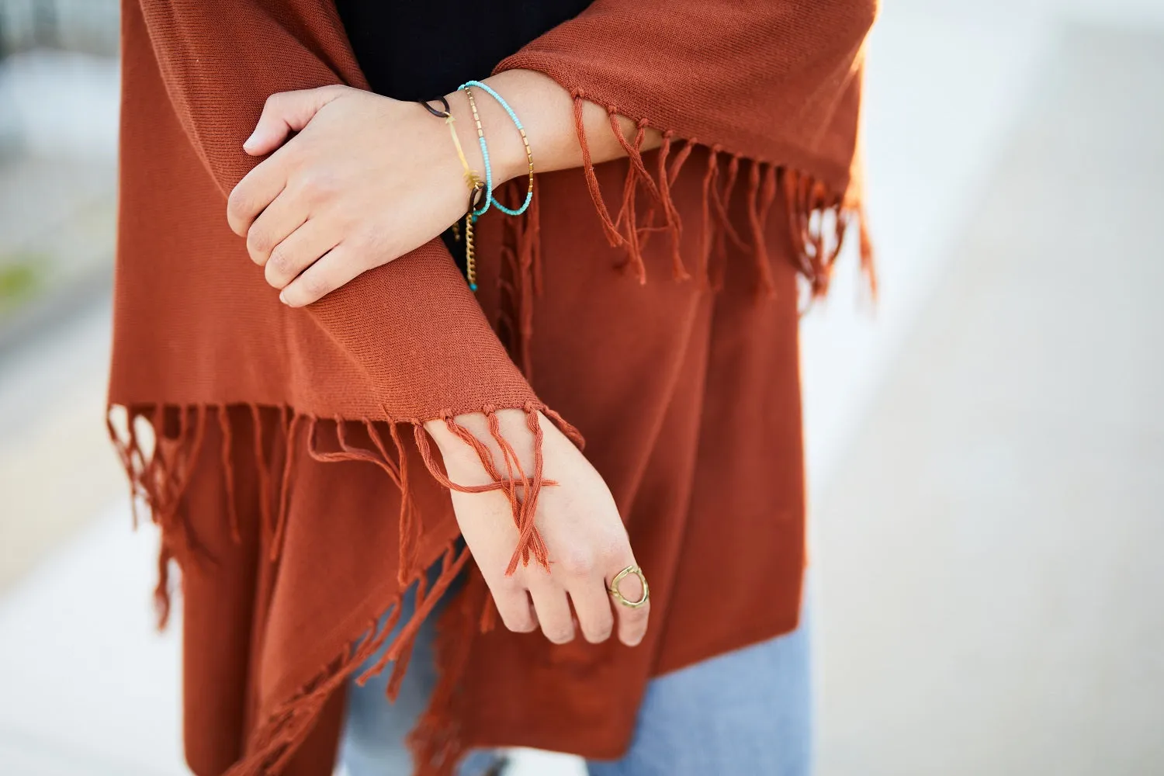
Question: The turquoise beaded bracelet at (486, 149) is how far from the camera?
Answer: 82.1 centimetres

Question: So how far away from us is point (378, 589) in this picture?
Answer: 96.0 centimetres

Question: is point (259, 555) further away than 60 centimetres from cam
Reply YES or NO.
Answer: YES

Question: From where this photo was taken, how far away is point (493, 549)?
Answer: 83.3 centimetres

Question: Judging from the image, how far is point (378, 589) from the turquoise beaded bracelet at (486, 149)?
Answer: 33.8 centimetres

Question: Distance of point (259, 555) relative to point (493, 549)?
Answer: 31.8 centimetres

